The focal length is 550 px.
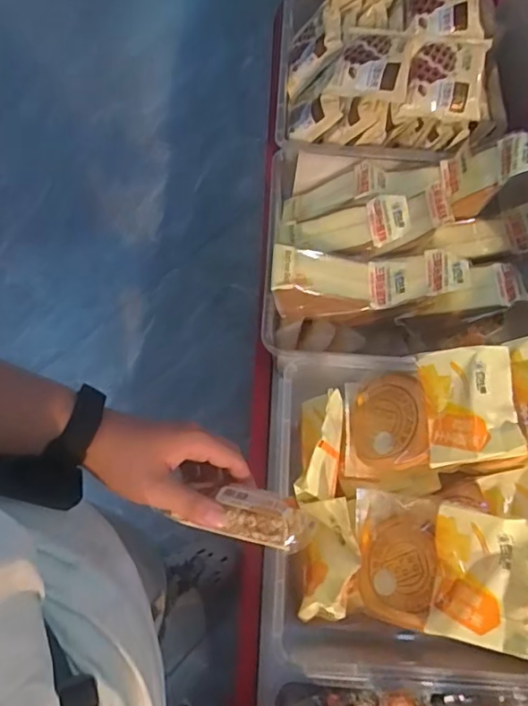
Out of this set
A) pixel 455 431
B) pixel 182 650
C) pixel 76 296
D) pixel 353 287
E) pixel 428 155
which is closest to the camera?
pixel 455 431

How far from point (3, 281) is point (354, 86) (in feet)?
3.988

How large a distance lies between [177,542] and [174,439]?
89.9cm

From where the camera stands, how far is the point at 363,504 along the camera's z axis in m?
0.554

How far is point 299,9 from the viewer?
34.05 inches

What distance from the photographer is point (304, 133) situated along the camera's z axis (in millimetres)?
725

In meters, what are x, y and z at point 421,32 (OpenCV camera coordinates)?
(0.209, -0.426, 0.727)

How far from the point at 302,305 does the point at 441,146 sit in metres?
0.299

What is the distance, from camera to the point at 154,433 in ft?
1.423

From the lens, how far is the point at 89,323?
1.504 meters

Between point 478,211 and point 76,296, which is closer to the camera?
point 478,211

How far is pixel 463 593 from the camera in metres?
0.458

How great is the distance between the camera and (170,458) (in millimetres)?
435

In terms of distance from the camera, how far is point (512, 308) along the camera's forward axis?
596 millimetres

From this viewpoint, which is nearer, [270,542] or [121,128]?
[270,542]

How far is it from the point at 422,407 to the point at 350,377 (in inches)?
3.76

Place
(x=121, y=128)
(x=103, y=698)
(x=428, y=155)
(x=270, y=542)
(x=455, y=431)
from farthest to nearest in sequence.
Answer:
(x=121, y=128) → (x=428, y=155) → (x=455, y=431) → (x=270, y=542) → (x=103, y=698)

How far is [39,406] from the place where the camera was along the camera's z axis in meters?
0.399

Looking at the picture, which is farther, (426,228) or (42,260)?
(42,260)

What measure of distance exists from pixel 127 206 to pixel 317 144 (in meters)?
1.051

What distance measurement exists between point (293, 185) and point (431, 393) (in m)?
0.371

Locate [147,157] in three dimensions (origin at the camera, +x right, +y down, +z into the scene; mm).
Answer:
(-360, -602, 1680)

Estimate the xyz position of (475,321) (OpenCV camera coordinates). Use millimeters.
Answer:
(238, -36, 617)
